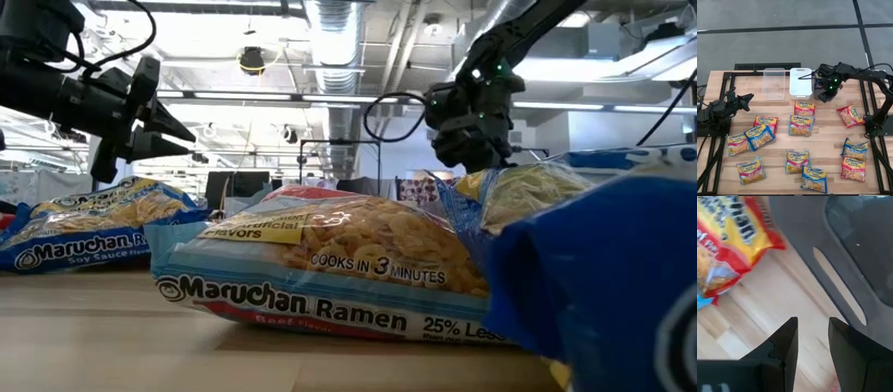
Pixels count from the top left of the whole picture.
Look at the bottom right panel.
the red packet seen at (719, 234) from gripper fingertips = 119 millimeters.
